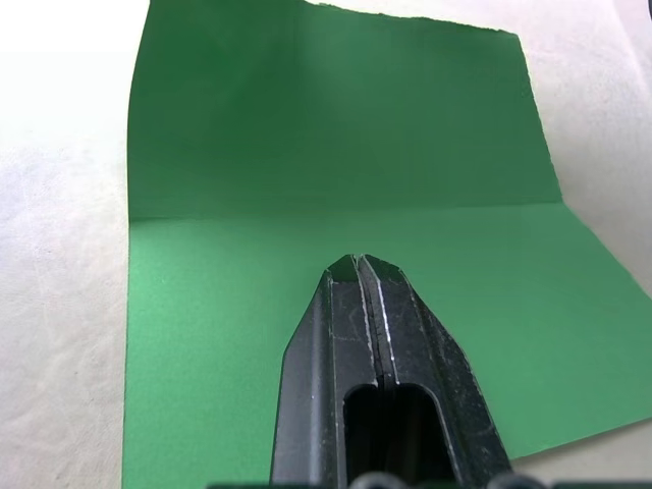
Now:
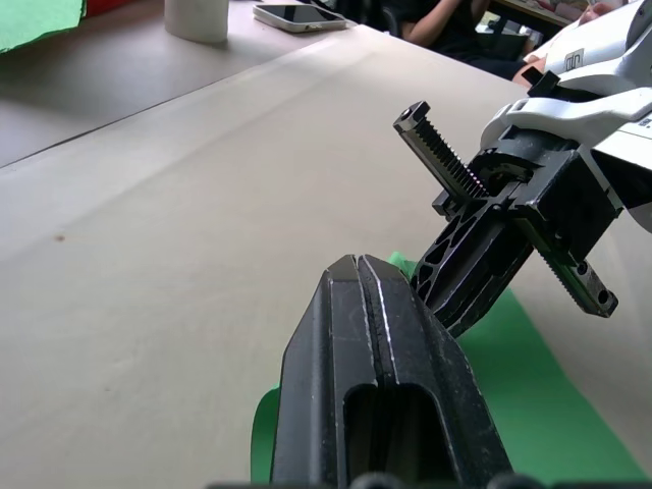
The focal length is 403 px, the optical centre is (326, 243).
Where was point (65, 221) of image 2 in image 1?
out of view
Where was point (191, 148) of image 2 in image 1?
out of view
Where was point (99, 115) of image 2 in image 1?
out of view
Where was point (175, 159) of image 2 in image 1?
out of view
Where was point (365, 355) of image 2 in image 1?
on the gripper
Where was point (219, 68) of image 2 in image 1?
out of view
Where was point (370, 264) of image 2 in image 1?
on the gripper
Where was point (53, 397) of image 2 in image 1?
out of view
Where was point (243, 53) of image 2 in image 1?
out of view
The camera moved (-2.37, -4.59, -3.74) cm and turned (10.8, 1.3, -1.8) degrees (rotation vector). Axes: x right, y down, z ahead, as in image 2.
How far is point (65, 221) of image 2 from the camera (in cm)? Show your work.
Match in image 1: out of view, so can't triangulate
Depth ≈ 19.4 cm
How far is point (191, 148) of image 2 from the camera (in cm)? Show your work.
Match in image 1: out of view, so can't triangulate
Depth ≈ 26.6 cm
